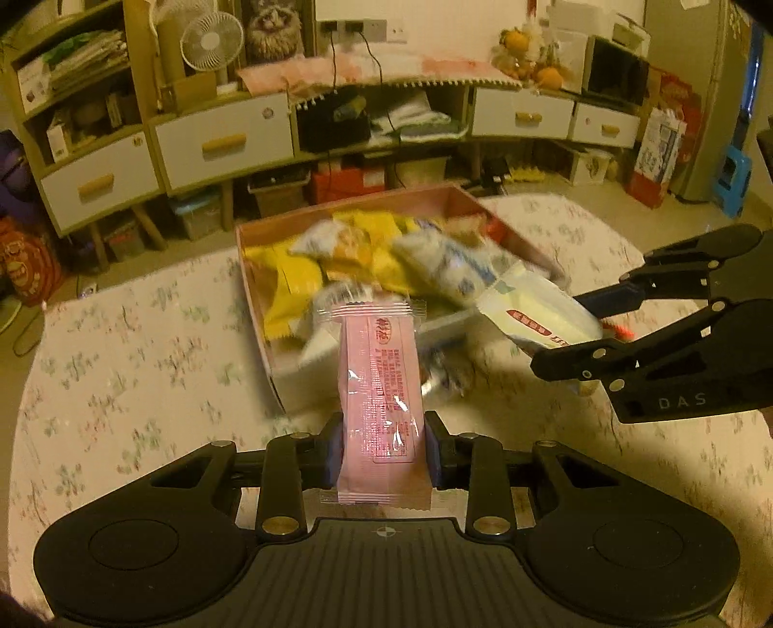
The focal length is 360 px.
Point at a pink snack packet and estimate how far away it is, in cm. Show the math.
Location: (379, 401)
Edge pixels: (341, 406), (422, 405)
Size in the image = sqrt((422 - 341)^2 + (406 - 405)^2) = 81 px
Physical size ≈ 3.3 cm
Depth = focal length * physical size / size in the image = 360 * 3.3 / 81 = 14.7 cm
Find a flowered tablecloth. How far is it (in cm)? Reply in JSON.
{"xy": [145, 338], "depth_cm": 29.5}
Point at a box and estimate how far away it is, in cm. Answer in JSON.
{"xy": [251, 290], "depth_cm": 27.7}
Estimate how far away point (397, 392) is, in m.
0.148
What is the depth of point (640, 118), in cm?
112.1
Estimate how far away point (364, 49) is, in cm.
91.3
